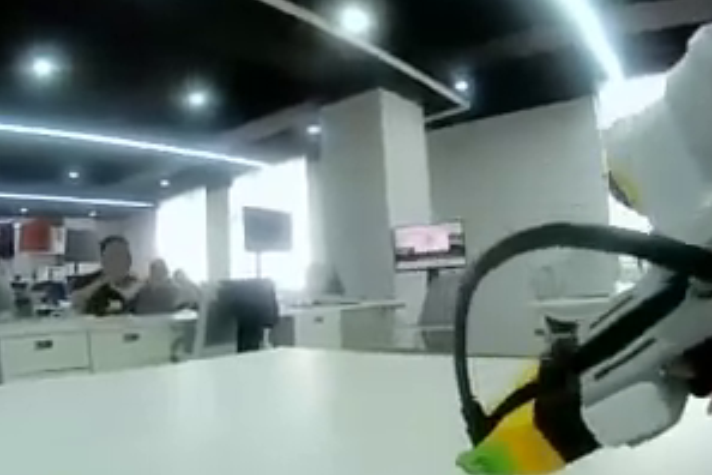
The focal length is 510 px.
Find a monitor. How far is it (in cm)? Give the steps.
Location: (423, 245)
Endpoints: (393, 250), (465, 243)
Size in the image = sqrt((465 - 393)^2 + (250 - 243)^2) = 72 px
Actual size ≈ 59.6 cm
Depth = focal length * actual size / size in the image = 510 * 59.6 / 72 = 422.2 cm
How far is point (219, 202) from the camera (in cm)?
634.8
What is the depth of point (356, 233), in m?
4.441
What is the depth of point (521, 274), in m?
4.763
